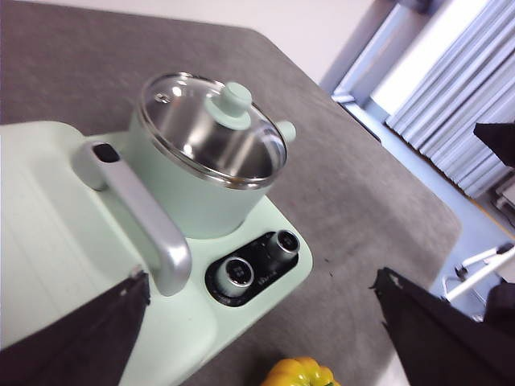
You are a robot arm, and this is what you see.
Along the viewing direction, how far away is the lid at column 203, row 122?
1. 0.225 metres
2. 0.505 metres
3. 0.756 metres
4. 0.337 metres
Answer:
4.
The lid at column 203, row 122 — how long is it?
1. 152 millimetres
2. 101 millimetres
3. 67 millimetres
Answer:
1.
